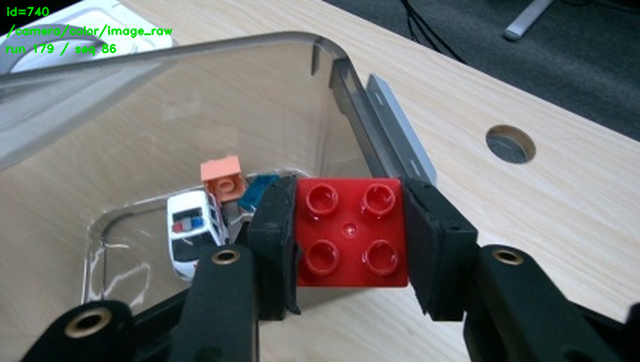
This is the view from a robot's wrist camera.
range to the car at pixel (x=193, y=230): 23.0 cm
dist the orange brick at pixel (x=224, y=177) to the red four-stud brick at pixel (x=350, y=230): 19.4 cm
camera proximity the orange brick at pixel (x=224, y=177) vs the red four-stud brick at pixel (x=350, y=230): the red four-stud brick
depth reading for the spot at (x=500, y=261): 6.5 cm
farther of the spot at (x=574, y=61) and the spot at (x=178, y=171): the spot at (x=574, y=61)
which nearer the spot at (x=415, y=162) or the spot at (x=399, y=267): the spot at (x=399, y=267)
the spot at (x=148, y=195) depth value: 28.9 cm
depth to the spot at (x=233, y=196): 28.3 cm
